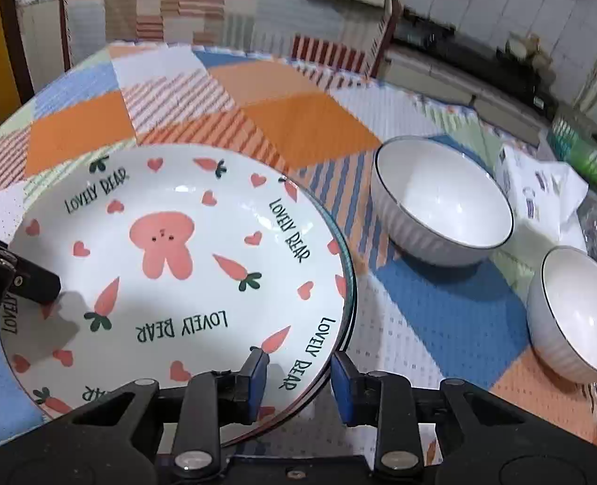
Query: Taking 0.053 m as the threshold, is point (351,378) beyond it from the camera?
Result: Yes.
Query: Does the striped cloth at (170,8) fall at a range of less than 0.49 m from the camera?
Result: No.
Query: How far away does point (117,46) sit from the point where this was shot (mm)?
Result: 471 mm.
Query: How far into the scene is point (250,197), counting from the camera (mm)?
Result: 235 mm.
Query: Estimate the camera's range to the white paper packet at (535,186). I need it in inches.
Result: 11.2 in.
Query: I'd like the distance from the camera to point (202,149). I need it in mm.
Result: 237 mm.
